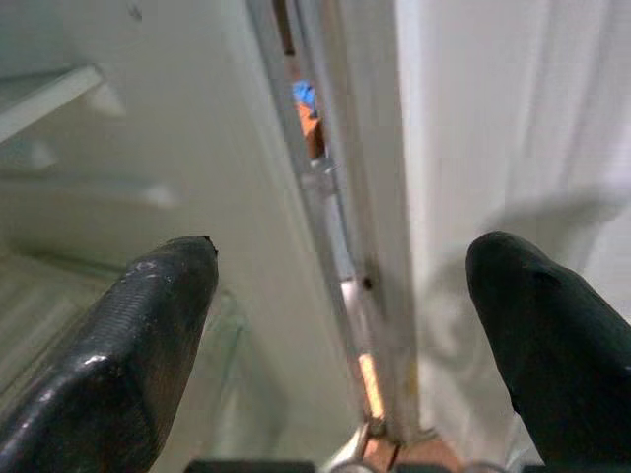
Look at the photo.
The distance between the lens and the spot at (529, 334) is 7.5cm.
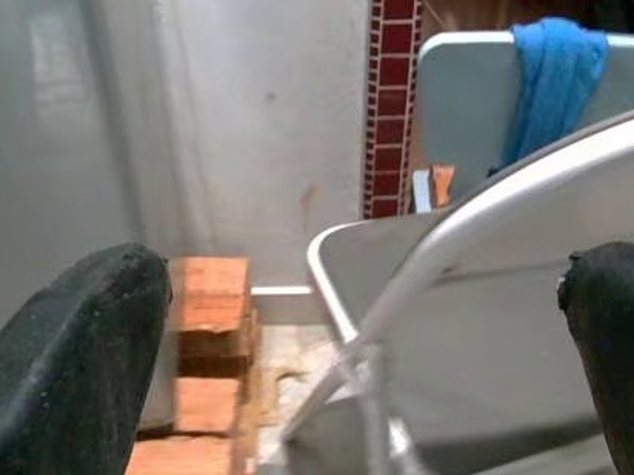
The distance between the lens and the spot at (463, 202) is 33.6cm.
